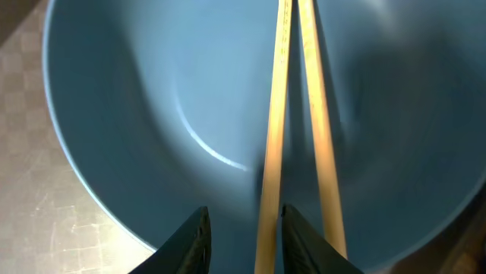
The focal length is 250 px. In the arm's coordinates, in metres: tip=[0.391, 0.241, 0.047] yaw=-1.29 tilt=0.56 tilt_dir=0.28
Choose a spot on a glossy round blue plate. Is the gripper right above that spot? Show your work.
Glossy round blue plate: pixel (152, 114)
Going straight down, the gripper lands at: (240, 208)
Gap right in the picture ≈ -0.052 m
Gap up in the picture ≈ 0.054 m
Picture right, in the arm's axes = (cos(yaw), sin(yaw)) = (cos(-1.29), sin(-1.29)) = (0.277, -0.961)
Picture up, in the arm's axes = (-sin(yaw), cos(yaw)) = (0.961, 0.277)
Move = gap right × picture right + gap up × picture up = -0.052 × (0.277, -0.961) + 0.054 × (0.961, 0.277) = (0.037, 0.065) m
Target = tip + move = (0.391, 0.241) + (0.037, 0.065) = (0.428, 0.306) m
Distance to move = √(0.037² + 0.065²) = 0.075 m
Lined up (within 0.02 m)? 0.075 ≥ 0.02, so no
